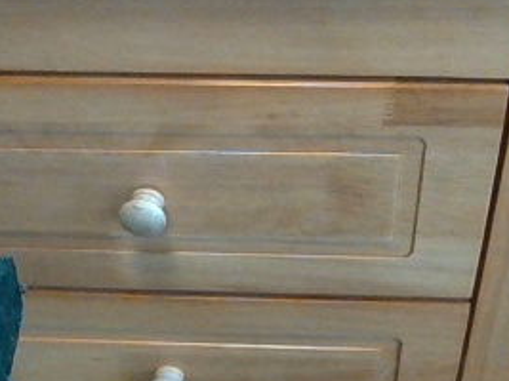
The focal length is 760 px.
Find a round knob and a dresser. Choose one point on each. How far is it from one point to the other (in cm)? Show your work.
Round knob: pixel (143, 214), depth ≈ 40.1 cm
Dresser: pixel (248, 79), depth ≈ 38.1 cm
Offset across the image ≈ 9.0 cm
Depth offset = 40.1 - 38.1 = 2.0 cm
Total distance = √(offset across the image² + depth offset²) = √(9.0² + 2.0²) = 9.2 cm
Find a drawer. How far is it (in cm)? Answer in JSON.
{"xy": [304, 189], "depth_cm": 41.0}
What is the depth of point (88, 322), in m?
0.475
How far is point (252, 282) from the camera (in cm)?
44.9
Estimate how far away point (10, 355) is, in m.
0.096
